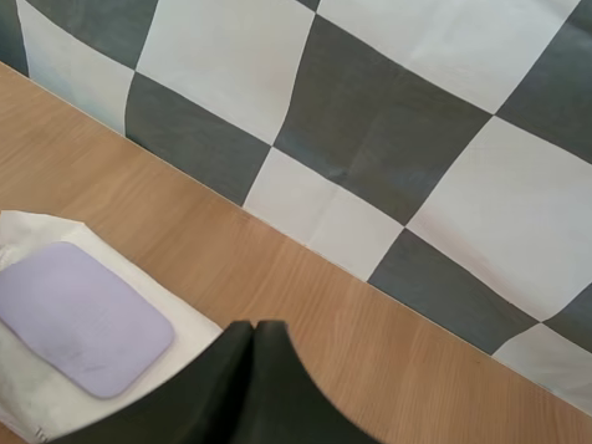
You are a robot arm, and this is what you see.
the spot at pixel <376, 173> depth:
44.8 cm
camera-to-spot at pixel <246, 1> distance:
39.6 cm
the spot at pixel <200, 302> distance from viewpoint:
43.4 cm
